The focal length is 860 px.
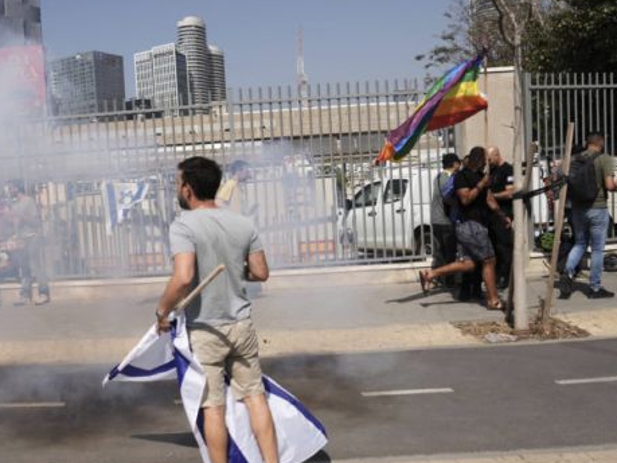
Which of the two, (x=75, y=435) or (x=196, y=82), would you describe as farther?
(x=196, y=82)

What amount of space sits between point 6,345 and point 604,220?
22.3ft

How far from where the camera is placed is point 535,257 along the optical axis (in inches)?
460

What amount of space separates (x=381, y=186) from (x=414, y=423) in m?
6.52

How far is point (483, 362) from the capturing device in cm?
741

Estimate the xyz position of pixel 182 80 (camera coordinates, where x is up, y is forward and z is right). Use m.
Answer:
(2.02, 11.58, -1.70)

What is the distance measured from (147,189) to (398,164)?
345 cm

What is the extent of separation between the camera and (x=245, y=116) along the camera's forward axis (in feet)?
37.0

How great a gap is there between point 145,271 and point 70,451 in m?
6.74

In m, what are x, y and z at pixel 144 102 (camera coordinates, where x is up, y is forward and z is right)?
(1.69, 11.33, -2.16)

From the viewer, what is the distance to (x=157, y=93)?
11412 millimetres

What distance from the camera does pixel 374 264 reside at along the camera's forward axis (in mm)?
11794

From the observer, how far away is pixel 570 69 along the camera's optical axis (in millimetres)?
20381

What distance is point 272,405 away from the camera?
14.9 ft

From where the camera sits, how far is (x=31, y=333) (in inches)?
365

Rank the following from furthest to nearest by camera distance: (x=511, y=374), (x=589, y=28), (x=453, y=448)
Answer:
(x=589, y=28) → (x=511, y=374) → (x=453, y=448)

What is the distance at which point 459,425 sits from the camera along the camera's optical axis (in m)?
5.63

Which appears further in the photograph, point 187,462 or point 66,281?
point 66,281

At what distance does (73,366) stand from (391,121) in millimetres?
5616

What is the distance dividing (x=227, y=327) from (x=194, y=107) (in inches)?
287

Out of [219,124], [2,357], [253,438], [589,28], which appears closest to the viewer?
[253,438]

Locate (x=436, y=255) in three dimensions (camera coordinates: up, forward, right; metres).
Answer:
(-0.29, 10.61, 1.55)

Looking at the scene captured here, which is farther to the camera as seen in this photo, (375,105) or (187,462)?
(375,105)
